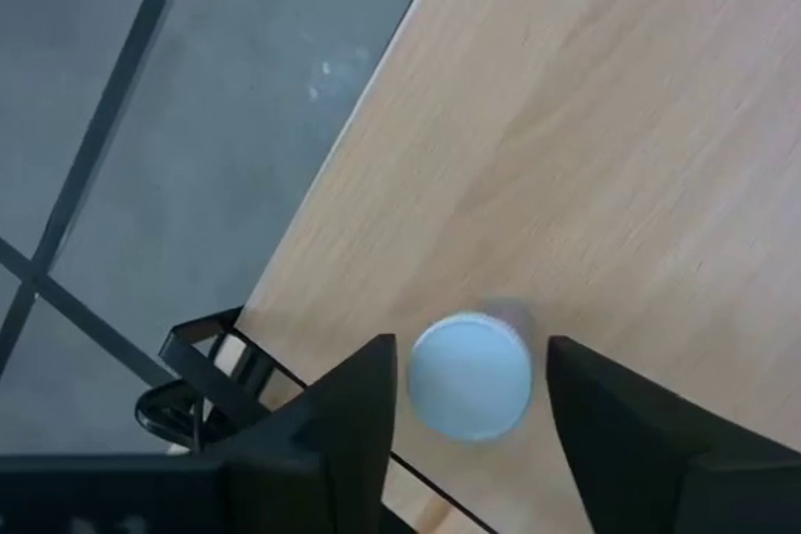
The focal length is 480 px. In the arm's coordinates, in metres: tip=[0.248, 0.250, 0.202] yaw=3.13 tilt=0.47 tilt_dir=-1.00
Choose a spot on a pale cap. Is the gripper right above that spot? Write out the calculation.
Pale cap: pixel (469, 377)
Spot straight below the gripper: (474, 355)
Gap right in the image ≈ 0.001 m
Gap up in the image ≈ -0.003 m
Image right, in the arm's axes = (cos(yaw), sin(yaw)) = (cos(3.13), sin(3.13)) = (-1.000, 0.012)
Image up, in the arm's axes = (-sin(yaw), cos(yaw)) = (-0.012, -1.000)
Move = gap right * image right + gap up * image up = 0.001 * (-1.000, 0.012) + (-0.003) * (-0.012, -1.000) = (-0.001, 0.003) m
Goal = tip + move = (0.248, 0.250) + (-0.001, 0.003) = (0.247, 0.253) m
Distance to move = sqrt((-0.001)^2 + 0.003^2) = 0.003 m
Lined up (within 0.02 m)? 0.003 < 0.02, so yes
